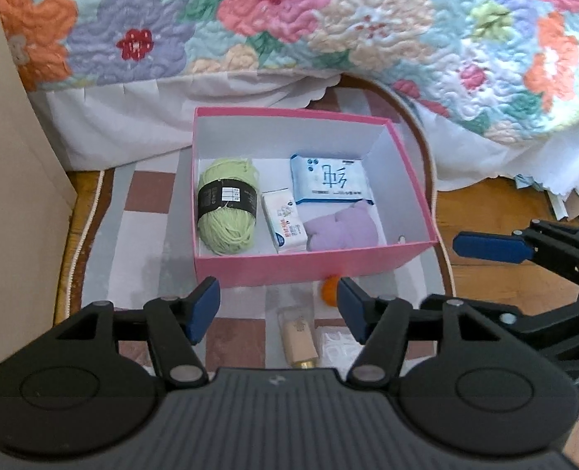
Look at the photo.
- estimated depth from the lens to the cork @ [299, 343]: 33.6 centimetres
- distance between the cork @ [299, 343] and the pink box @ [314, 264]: 9.2 centimetres
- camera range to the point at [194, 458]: 4.0 centimetres
